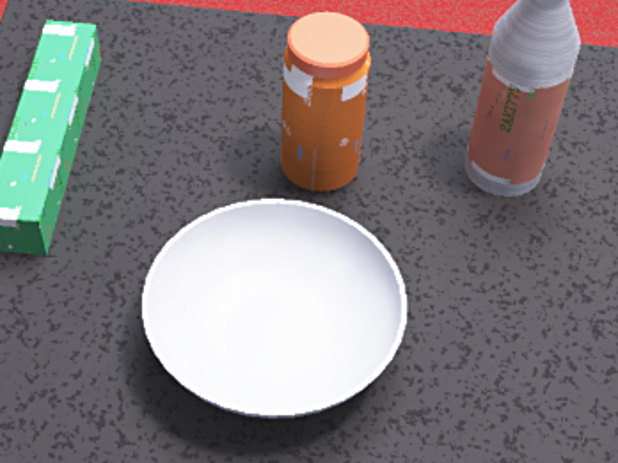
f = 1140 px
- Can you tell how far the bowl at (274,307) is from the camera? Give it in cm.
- About 83.1 centimeters from the camera.
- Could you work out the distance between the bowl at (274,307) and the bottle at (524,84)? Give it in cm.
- My estimate is 24.2 centimeters.
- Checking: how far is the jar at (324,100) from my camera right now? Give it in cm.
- Depth: 82.4 centimeters.
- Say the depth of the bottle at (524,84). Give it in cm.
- 81.9 centimeters from the camera.
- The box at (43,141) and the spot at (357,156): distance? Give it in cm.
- approx 24.0 centimeters
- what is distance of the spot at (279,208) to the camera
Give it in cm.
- Roughly 84.2 centimeters.
